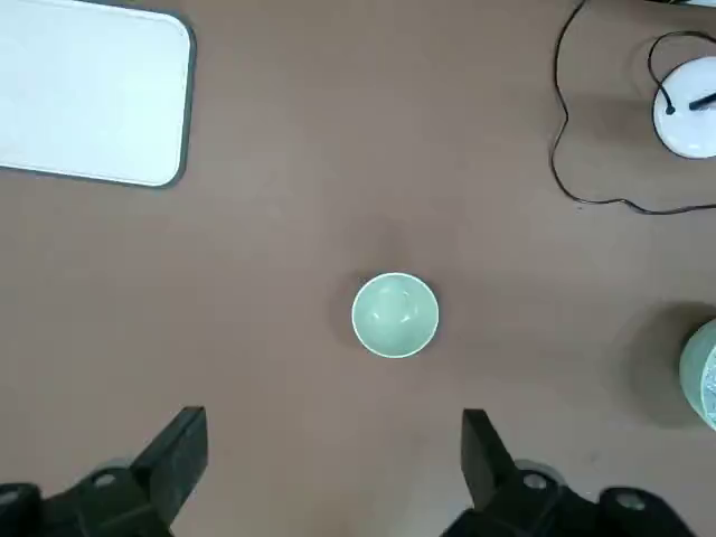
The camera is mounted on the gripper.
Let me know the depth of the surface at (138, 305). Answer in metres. ~0.654 m
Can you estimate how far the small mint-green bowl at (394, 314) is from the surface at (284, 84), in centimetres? ~36.9 cm
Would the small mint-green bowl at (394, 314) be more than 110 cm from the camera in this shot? nope
